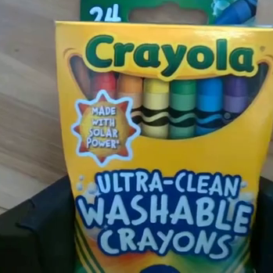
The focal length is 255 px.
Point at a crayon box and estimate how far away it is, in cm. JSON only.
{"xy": [169, 140], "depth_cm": 7.2}
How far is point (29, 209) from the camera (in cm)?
6.7
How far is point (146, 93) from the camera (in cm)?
7.1
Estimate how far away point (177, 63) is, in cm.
7.0
